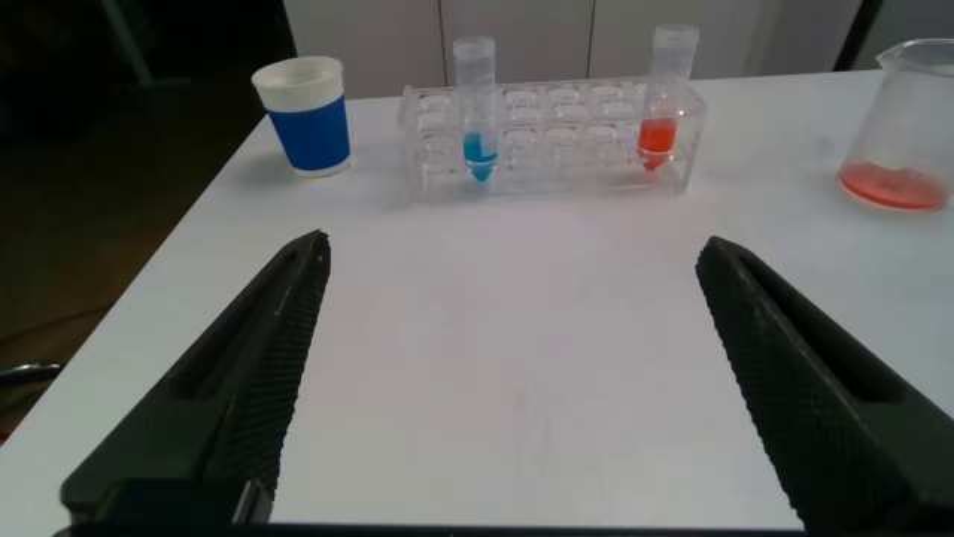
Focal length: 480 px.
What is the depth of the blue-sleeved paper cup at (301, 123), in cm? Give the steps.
True size ≈ 10.6 cm
Edges: (296, 59), (306, 175)
Apparent size = √((306 - 296)² + (175 - 59)²) = 116 px
Distance from the camera = focal length · true size / apparent size = 480 · 10.6 / 116 = 43.9 cm
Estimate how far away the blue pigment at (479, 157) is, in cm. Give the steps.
True size ≈ 3.3 cm
Edges: (464, 140), (490, 171)
Apparent size = √((490 - 464)² + (171 - 140)²) = 40 px
Distance from the camera = focal length · true size / apparent size = 480 · 3.3 / 40 = 39.6 cm
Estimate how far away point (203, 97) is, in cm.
268.8
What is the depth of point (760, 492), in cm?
22.0
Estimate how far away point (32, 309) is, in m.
1.486
